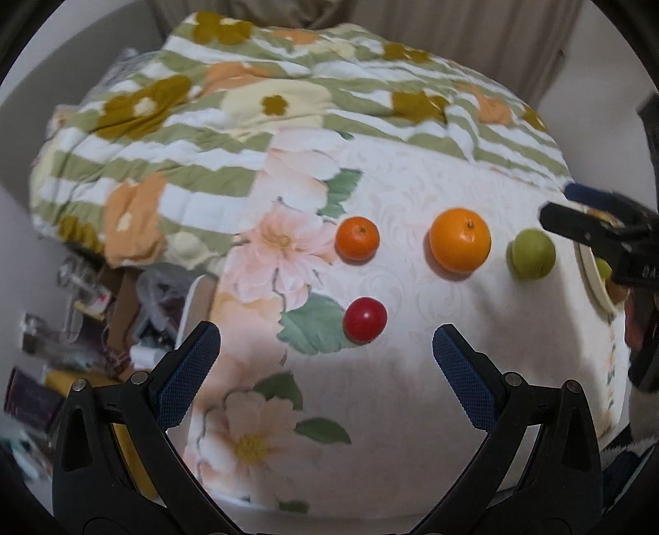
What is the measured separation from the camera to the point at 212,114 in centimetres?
52.2

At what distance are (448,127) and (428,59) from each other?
61.6cm

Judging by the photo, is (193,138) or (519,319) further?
(193,138)

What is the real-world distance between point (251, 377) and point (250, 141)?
0.515 metres

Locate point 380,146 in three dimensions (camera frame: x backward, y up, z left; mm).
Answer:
(-279, 125, -62)

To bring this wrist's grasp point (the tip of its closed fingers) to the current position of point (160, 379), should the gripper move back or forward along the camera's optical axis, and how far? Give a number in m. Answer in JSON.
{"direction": "back", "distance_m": 0.070}

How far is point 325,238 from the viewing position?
0.734 ft

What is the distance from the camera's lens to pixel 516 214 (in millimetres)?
258

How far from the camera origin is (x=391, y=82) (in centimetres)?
66.0

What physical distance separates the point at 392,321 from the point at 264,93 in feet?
1.979

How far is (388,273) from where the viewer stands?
0.214m

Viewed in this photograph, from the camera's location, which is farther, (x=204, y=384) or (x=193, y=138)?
(x=193, y=138)

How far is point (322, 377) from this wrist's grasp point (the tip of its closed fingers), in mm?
76

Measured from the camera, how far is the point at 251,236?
0.714 ft

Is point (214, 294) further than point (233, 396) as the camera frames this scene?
Yes

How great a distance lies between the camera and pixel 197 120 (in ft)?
1.715

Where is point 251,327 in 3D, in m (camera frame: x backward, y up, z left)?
(-0.187, -0.060, 0.060)

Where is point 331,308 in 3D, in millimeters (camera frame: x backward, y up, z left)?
(-199, -45, -3)

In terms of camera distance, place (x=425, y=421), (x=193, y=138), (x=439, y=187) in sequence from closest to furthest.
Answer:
(x=425, y=421)
(x=439, y=187)
(x=193, y=138)

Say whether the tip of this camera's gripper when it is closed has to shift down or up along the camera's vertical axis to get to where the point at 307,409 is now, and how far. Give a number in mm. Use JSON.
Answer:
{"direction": "down", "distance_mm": 85}

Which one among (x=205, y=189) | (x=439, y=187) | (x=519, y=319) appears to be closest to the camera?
(x=519, y=319)

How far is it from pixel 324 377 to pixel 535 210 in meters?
0.344

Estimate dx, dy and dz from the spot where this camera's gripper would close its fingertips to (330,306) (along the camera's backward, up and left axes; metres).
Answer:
(-0.069, -0.009, -0.002)

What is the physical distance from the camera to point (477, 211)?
25.2 cm

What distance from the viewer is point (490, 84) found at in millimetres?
804

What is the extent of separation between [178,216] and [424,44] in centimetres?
134.4

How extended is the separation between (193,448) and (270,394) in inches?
3.43
